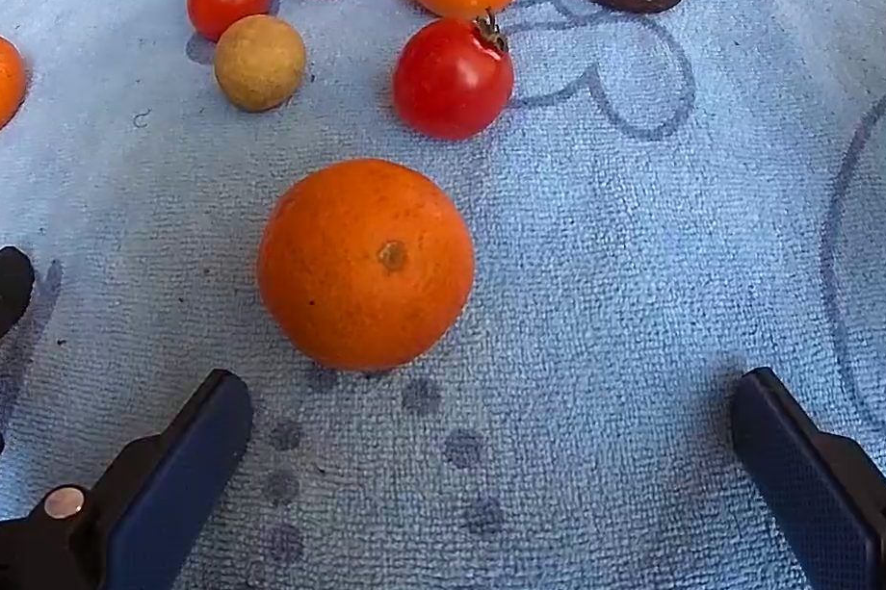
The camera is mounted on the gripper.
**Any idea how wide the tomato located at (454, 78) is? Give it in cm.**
My estimate is 2.9 centimeters.

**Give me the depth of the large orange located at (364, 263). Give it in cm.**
Depth: 9.3 centimeters.

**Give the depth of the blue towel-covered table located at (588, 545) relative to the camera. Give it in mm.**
Looks like 89 millimeters.

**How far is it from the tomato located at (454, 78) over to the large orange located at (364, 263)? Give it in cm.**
roughly 5.3 centimeters

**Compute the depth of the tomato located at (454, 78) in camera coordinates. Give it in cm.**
I'd say 12.8 centimeters.

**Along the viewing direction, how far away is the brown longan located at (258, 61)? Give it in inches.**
About 5.4 inches from the camera.

